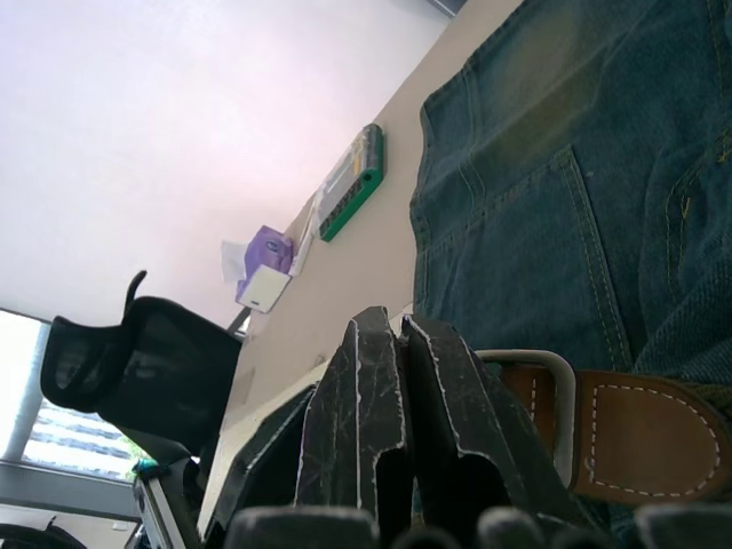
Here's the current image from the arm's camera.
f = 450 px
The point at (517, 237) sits 28.5 centimetres from the camera.
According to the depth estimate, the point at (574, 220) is 24.7 centimetres from the camera.
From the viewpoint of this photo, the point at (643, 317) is 19.1 centimetres away.
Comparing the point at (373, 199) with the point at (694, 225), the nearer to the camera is the point at (694, 225).
